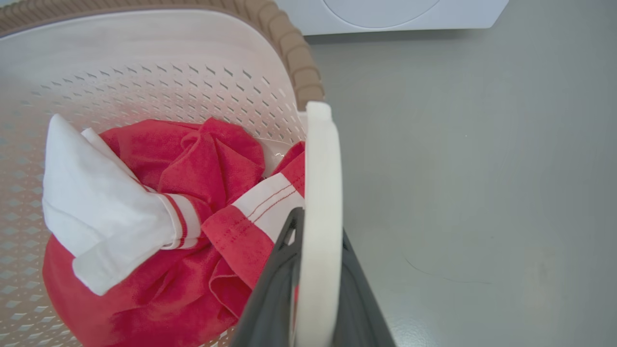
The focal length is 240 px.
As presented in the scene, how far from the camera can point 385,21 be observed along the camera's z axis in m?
0.215

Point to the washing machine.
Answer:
(385,12)

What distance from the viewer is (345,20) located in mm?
215

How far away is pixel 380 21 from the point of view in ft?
0.710

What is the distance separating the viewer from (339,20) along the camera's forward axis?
21.7 centimetres
